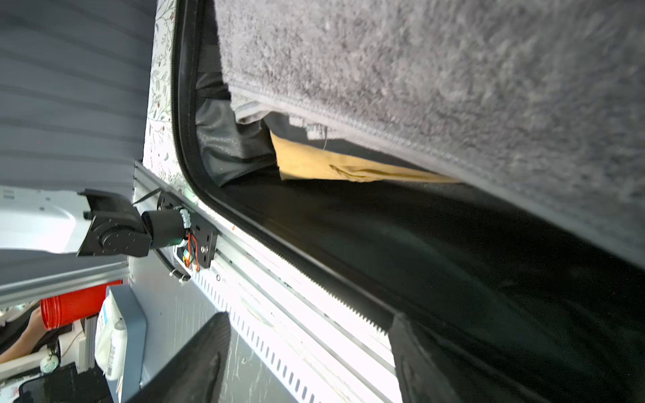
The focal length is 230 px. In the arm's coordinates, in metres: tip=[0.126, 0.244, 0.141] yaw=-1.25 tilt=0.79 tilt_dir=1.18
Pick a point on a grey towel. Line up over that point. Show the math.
Grey towel: at (498, 93)
Going straight down, the gripper lands at: (399, 259)
Gap right in the picture ~ 0.064 m
Gap up in the picture ~ 0.082 m
Picture right, in the arm's axes = (cos(yaw), sin(yaw)) = (cos(-1.25), sin(-1.25)) = (0.315, -0.949)
Picture up, in the arm's axes = (-sin(yaw), cos(yaw)) = (0.949, 0.315)
Move = gap right * picture right + gap up * picture up = 0.064 * (0.315, -0.949) + 0.082 * (0.949, 0.315) = (0.098, -0.035) m
Target = tip + move = (0.126, 0.244) + (0.098, -0.035) = (0.224, 0.209) m
Length of the move = sqrt(0.098**2 + (-0.035)**2) = 0.104 m
Lined up before the move (within 0.02 m)? 0.104 >= 0.02, so no
